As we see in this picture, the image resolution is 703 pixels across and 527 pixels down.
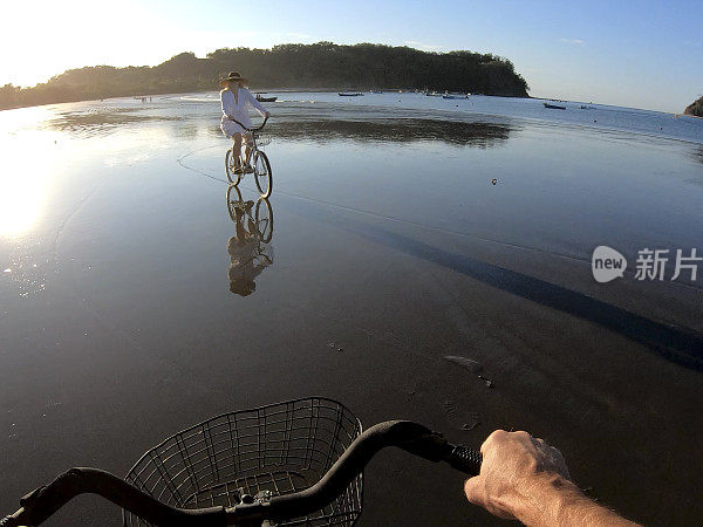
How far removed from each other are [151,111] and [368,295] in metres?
35.7

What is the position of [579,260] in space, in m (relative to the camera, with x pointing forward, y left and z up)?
(7.31, -3.63, 0.05)

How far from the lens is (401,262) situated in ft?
23.4

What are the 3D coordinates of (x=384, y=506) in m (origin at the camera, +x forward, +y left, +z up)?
(3.13, -0.23, -1.61)

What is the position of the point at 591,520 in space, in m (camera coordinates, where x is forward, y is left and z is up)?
(1.21, -0.63, -0.68)

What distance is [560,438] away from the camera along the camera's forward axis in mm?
3714

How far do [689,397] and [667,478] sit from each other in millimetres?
1230

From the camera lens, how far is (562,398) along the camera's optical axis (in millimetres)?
4176

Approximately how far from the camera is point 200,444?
3.51 meters

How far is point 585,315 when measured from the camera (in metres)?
5.56

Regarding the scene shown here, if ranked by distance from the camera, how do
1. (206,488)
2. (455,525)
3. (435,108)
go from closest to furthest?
1. (206,488)
2. (455,525)
3. (435,108)

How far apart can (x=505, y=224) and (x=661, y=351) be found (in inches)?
176

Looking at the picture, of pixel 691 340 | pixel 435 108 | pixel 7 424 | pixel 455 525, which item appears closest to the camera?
pixel 455 525

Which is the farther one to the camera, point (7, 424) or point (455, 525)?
point (7, 424)

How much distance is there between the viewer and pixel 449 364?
15.3 ft

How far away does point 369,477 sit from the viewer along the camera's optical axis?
3368 millimetres

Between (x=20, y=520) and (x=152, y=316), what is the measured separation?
15.2ft

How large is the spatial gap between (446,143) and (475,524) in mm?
18247

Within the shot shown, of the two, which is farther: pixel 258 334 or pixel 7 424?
pixel 258 334

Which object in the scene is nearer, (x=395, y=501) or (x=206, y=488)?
(x=206, y=488)

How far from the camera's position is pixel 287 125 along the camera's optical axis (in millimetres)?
25095

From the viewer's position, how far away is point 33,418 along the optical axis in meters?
4.07

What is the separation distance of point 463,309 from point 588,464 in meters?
2.50
